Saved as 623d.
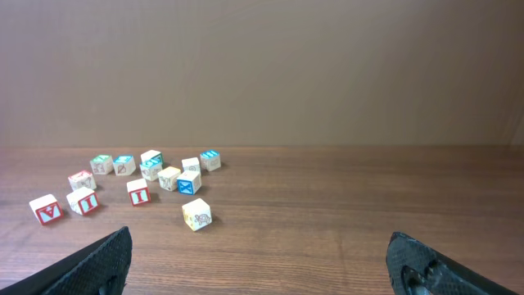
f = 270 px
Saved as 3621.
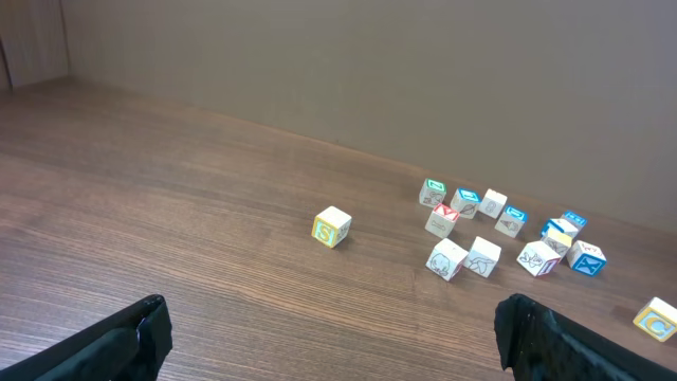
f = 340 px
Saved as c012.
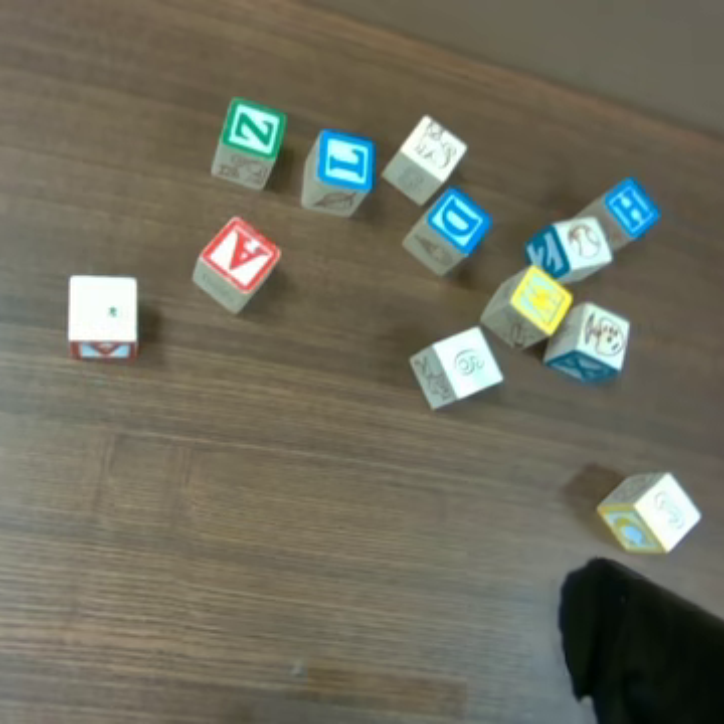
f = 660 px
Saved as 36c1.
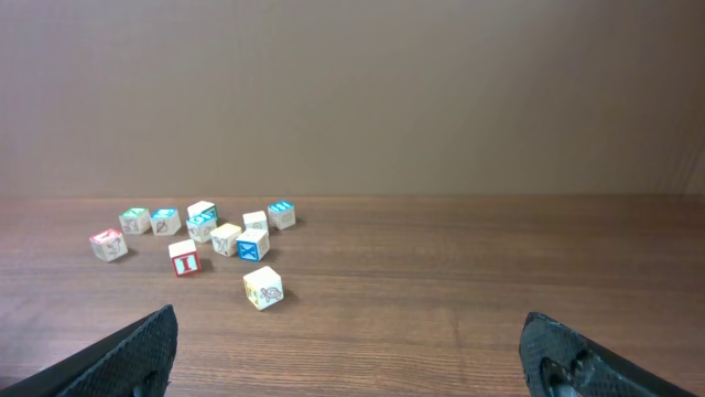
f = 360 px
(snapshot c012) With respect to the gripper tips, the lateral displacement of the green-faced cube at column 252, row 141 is 13 mm left.
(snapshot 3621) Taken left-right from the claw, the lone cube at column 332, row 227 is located 8 mm left.
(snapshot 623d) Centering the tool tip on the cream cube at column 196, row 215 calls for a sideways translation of 89 mm left.
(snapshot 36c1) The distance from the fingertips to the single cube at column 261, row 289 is 295 mm.
